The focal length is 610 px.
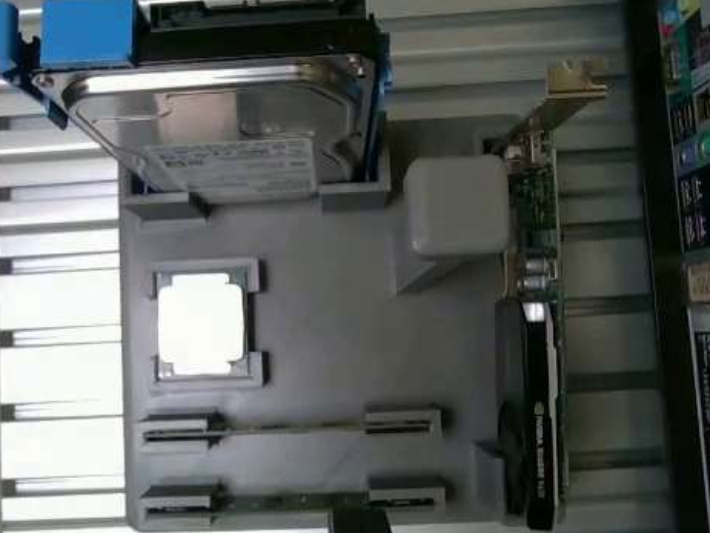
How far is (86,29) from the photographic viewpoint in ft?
0.540

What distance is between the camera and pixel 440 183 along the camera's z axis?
178 mm

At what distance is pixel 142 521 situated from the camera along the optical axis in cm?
27.2

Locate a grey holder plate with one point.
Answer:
(328, 321)

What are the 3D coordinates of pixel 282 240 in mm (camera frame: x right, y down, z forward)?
(-38, -13, 314)

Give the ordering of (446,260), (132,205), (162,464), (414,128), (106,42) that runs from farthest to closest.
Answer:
(414,128) > (162,464) > (132,205) > (446,260) > (106,42)

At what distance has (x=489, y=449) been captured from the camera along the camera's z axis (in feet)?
0.950

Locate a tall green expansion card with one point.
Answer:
[532, 367]

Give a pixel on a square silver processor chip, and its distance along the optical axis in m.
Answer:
[202,326], 0.294 m

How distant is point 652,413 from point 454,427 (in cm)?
10.4

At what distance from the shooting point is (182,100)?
0.181m

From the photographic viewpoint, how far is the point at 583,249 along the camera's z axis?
329 millimetres

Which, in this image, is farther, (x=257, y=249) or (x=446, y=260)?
(x=257, y=249)

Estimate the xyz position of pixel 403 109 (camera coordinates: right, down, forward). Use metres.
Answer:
(0.025, -0.084, 0.334)

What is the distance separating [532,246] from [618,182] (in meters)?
0.114

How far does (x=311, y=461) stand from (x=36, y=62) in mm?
217

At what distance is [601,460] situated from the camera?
1.033 ft

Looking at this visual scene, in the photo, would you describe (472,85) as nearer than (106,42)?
No

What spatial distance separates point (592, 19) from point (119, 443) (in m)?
0.342

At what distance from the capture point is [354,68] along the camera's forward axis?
0.586 ft

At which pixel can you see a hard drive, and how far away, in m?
[226,106], 0.189 m
